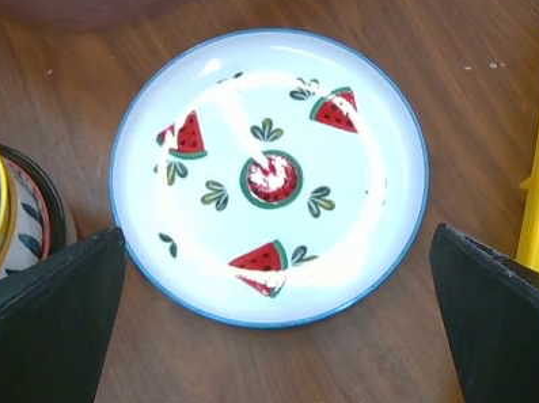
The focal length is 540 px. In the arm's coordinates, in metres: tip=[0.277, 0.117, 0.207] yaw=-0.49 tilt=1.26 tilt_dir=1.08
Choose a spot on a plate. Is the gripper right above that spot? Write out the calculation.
Plate: at (268, 163)
Where the gripper would land: (280, 319)
Offset right in the picture: about -0.009 m
Offset up in the picture: about 0.103 m
Picture right, in the arm's axes = (cos(yaw), sin(yaw)) = (cos(-0.49), sin(-0.49)) = (0.882, -0.471)
Picture up, in the arm's axes = (-sin(yaw), cos(yaw)) = (0.471, 0.882)
Move = offset right * picture right + offset up * picture up = -0.009 * (0.882, -0.471) + 0.103 * (0.471, 0.882) = (0.041, 0.095) m
Target = tip + move = (0.277, 0.117) + (0.041, 0.095) = (0.318, 0.212) m
Length of the move = sqrt(0.041^2 + 0.095^2) = 0.103 m
Lined up (within 0.02 m)? 0.103 >= 0.02, so no
